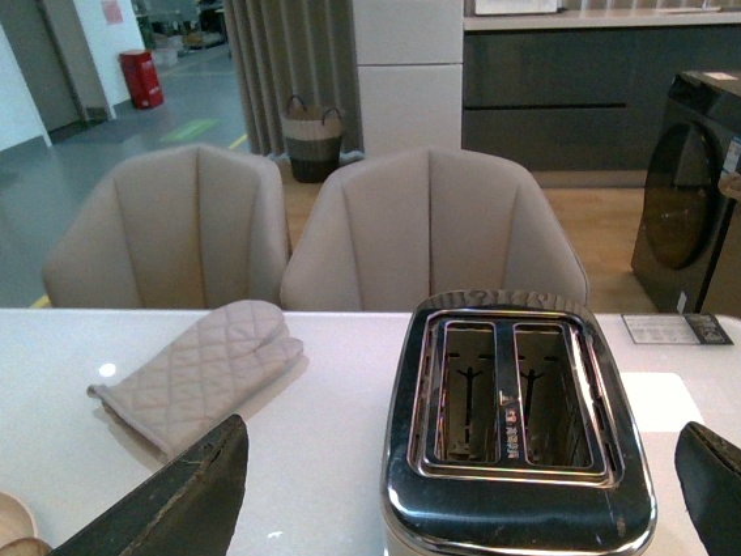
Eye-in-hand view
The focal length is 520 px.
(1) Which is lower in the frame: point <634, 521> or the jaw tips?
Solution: Point <634, 521>.
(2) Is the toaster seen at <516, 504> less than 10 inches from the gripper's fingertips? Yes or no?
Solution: Yes.
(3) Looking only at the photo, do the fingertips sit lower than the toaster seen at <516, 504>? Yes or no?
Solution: No.
